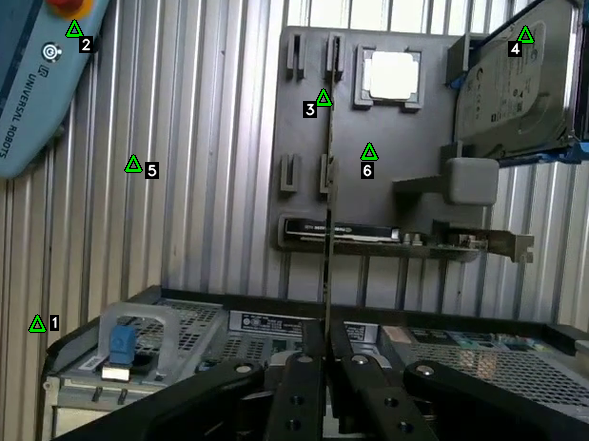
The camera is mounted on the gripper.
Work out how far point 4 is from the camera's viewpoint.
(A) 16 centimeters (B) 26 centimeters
(B) 26 centimeters
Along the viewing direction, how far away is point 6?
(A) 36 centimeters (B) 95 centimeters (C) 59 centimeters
(A) 36 centimeters
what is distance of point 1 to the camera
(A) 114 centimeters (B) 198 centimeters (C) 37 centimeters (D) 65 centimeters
(C) 37 centimeters
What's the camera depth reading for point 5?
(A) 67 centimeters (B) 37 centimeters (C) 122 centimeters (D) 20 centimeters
(B) 37 centimeters
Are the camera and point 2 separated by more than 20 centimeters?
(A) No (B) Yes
(B) Yes
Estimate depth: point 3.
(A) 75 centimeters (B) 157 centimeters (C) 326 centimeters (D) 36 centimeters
(D) 36 centimeters
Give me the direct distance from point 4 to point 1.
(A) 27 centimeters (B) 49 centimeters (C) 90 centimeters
(B) 49 centimeters
